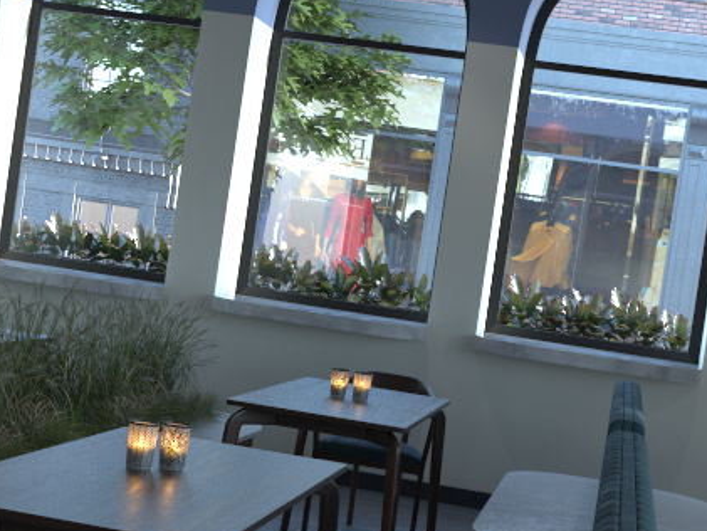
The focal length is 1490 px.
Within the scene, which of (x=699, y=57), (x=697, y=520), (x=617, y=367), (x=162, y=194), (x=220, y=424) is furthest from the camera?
(x=162, y=194)

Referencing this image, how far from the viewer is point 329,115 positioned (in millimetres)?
9335

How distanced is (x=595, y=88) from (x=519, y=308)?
4.63 ft

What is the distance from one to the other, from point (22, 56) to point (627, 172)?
12.9 ft

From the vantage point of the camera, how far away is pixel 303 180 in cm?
936

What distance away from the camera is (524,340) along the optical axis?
347 inches

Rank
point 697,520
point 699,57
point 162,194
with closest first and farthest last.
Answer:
point 697,520, point 699,57, point 162,194

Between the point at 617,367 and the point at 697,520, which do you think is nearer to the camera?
the point at 697,520

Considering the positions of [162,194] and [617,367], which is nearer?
[617,367]

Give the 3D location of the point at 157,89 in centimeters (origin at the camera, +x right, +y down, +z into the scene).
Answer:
(-125, -112, 954)

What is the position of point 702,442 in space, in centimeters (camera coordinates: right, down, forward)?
(198, 100, 841)

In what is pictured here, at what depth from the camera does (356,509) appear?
8017mm

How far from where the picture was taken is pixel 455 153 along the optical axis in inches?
342

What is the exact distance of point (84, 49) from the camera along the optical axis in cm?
964

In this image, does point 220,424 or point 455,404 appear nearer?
point 220,424

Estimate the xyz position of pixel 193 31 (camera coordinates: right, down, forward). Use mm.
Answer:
(-1014, -1489, 9503)

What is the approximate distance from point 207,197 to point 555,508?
11.8 ft

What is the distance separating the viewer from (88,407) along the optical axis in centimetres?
660

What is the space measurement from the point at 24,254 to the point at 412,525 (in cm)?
377

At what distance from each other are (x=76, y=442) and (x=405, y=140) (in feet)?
17.7

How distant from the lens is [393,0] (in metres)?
9.27

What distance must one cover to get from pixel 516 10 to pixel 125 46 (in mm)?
2588

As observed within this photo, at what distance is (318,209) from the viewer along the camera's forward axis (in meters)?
9.34
